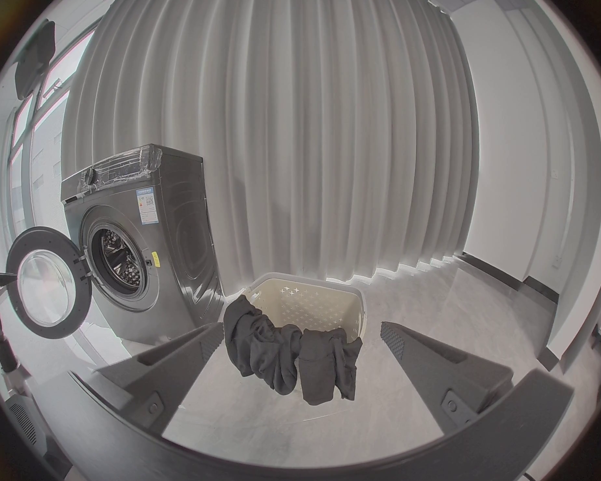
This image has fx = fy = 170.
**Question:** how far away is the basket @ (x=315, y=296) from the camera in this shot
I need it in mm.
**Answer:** Looks like 610 millimetres.

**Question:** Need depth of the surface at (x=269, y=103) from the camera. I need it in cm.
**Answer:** It's about 74.4 centimetres away.

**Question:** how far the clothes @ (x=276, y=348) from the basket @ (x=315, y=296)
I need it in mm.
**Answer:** I'd say 288 millimetres.

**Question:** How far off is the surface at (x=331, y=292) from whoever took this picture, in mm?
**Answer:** I'd say 581 millimetres.

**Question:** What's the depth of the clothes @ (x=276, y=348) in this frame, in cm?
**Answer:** 34.9 centimetres from the camera.

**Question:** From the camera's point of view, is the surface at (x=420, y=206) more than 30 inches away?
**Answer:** yes

